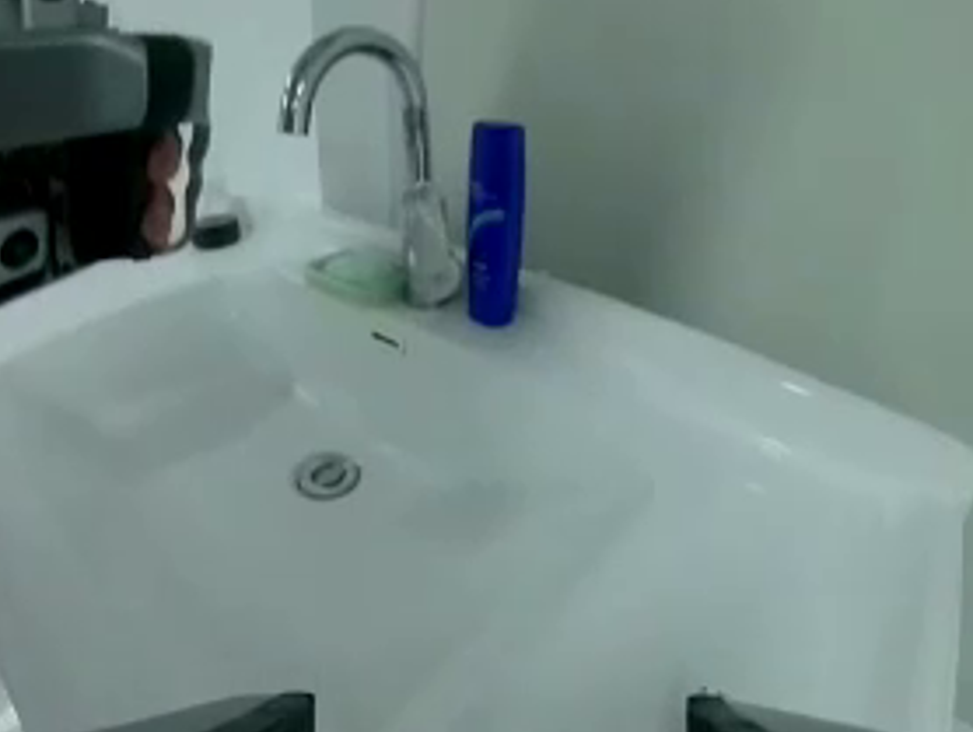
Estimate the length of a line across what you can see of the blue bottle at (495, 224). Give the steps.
Actual span: about 17.8 cm
Edges: (495, 124), (495, 327)
Apparent span = 327 - 124 = 203 px
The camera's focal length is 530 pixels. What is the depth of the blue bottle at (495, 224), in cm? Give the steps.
Depth = focal length * actual span / apparent span = 530 * 17.8 / 203 = 46.5 cm
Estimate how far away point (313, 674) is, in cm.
36.8
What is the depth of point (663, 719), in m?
0.242
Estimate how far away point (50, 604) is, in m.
0.377
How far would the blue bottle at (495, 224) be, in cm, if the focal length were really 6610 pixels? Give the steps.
Depth = focal length * actual span / apparent span = 6610 * 17.8 / 203 = 579.6 cm
